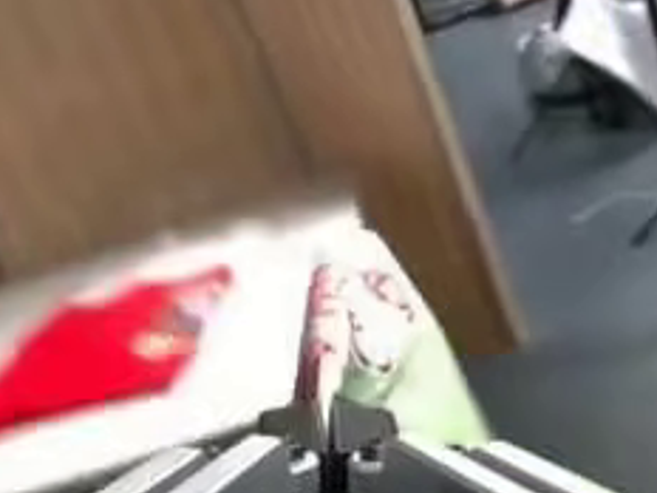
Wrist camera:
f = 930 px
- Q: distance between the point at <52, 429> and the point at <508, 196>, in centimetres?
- Approximately 252.0 cm.
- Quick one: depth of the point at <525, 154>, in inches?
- Approximately 137.2 in.
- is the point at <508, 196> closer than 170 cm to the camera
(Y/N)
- N.
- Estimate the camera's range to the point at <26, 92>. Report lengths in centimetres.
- Approximately 135.9 cm.
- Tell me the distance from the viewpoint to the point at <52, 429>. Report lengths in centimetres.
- Approximately 81.4 cm.
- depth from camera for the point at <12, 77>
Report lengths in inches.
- Approximately 53.1 in.
